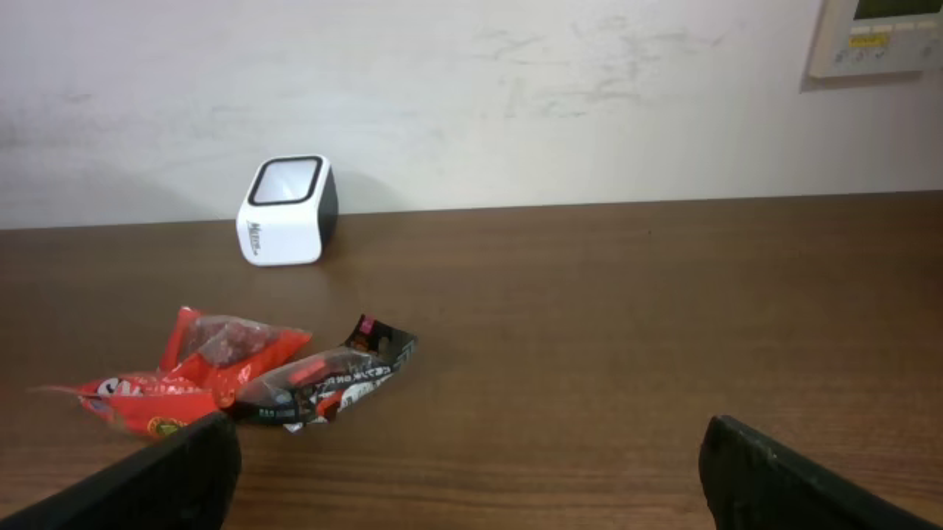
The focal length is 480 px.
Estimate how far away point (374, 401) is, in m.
0.34
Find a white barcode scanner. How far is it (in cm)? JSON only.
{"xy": [286, 221], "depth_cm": 50.4}
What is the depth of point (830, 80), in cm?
52.0
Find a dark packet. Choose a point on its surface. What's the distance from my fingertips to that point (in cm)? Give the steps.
Where the fingertips would meet: pixel (466, 439), depth ≈ 9.5 cm
Dark packet: pixel (299, 396), depth ≈ 31.0 cm
Ahead = object depth - fingertip depth = 31.0 - 9.5 = 21.5 cm
Right of the fingertips ≈ -10.9 cm
Down from the fingertips ≈ 5.2 cm
Total distance = √(ahead² + right² + down²) = √(21.5² + (-10.9)² + 5.2²) = 24.7 cm
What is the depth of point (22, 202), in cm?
68.3
